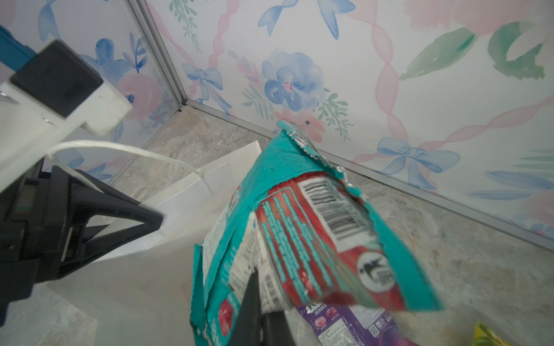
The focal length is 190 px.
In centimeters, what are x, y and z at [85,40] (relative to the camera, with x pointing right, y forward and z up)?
(-38.2, 42.2, 27.2)

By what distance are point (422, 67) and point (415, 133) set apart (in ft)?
0.421

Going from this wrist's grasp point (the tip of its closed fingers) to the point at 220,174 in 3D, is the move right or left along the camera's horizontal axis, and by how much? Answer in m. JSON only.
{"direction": "left", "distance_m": 0.044}

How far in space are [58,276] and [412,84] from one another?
1.621ft

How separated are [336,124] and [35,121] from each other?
474 mm

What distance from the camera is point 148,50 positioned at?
0.543 m

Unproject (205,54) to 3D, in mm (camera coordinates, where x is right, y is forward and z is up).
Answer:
(-148, 504, 289)

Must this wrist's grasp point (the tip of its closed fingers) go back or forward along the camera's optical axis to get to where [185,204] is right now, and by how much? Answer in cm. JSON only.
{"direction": "forward", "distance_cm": 11.1}

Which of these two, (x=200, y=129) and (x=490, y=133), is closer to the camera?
(x=490, y=133)

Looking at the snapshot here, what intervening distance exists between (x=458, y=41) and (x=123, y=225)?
1.522 ft

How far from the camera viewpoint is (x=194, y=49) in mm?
507

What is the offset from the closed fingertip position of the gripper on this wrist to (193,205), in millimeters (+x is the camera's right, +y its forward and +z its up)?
(-74, 119, 18)

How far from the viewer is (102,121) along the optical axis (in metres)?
0.125

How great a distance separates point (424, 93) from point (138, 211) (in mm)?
448

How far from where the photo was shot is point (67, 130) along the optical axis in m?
0.116

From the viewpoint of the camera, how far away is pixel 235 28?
1.346ft

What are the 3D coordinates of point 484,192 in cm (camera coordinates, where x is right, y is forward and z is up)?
(46.4, 40.5, -3.8)

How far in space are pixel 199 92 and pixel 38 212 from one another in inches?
23.30

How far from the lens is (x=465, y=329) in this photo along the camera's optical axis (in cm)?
32.9

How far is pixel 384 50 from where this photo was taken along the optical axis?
0.315 meters

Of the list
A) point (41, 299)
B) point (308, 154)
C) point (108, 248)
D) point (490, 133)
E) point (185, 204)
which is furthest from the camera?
point (41, 299)

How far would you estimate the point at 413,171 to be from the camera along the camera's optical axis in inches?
17.78

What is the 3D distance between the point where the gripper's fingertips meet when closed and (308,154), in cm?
6.6

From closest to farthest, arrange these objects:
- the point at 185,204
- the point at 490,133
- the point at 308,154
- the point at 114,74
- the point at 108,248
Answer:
the point at 308,154 < the point at 108,248 < the point at 185,204 < the point at 490,133 < the point at 114,74

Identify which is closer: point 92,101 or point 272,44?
point 92,101

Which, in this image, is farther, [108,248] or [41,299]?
[41,299]

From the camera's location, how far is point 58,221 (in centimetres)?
11.0
